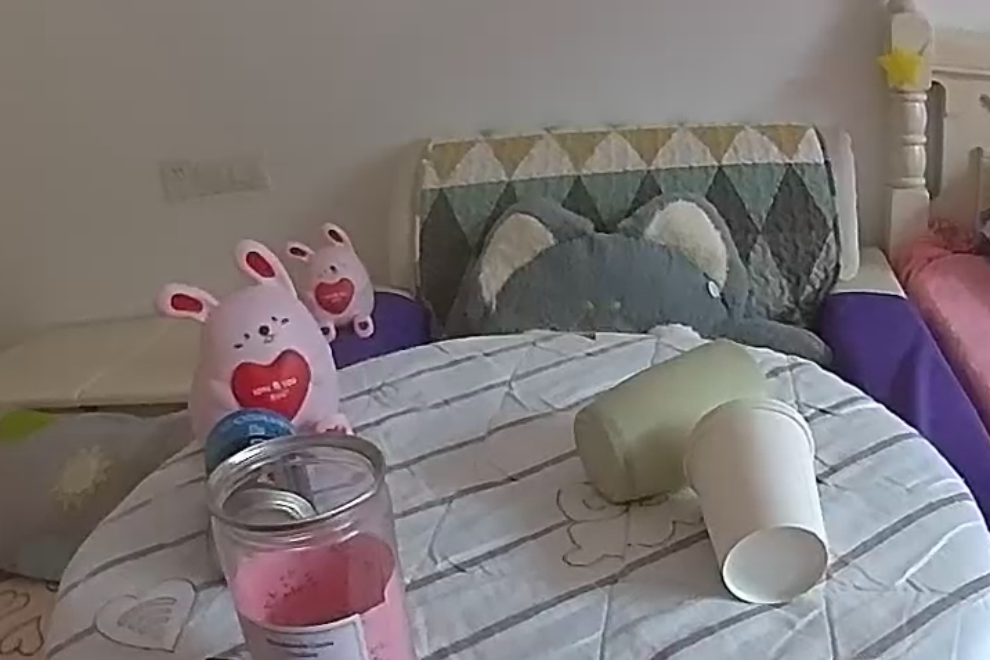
Taking depth into account, the pink rabbit toy at pixel x=266, y=356 and the white paper cup at pixel x=750, y=455 are 337 millimetres apart.
The physical width of the white paper cup comes out to 59 millimetres.
Between the pink rabbit toy at pixel x=266, y=356 and the white paper cup, the more distant from the lens is the pink rabbit toy.
